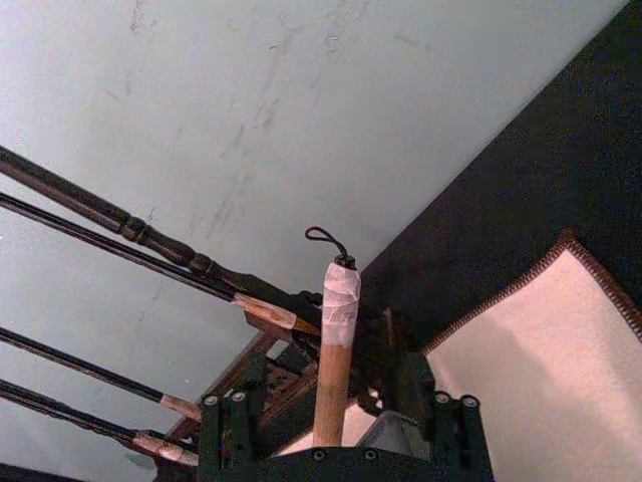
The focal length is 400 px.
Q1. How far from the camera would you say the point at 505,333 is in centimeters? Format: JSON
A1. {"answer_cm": 21.9}

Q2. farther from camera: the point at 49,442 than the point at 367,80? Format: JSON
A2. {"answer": true}

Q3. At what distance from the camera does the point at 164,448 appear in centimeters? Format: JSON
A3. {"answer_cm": 35.1}

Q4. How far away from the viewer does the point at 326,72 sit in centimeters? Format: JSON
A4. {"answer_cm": 31.1}

